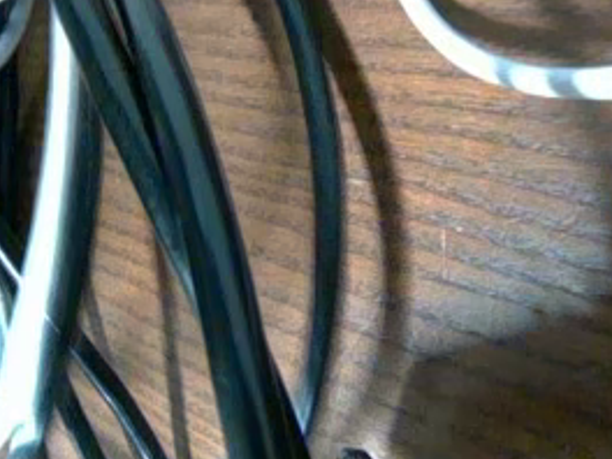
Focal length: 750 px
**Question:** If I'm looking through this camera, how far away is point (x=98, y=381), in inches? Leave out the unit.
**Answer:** 5.9

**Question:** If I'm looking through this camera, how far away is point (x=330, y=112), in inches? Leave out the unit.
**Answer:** 4.3

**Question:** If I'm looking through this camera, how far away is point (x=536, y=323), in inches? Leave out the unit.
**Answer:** 3.6

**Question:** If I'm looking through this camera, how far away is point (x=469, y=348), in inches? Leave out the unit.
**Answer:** 3.8

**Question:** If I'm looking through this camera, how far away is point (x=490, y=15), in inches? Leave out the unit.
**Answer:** 3.7

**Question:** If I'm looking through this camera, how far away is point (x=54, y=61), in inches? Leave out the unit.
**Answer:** 6.0

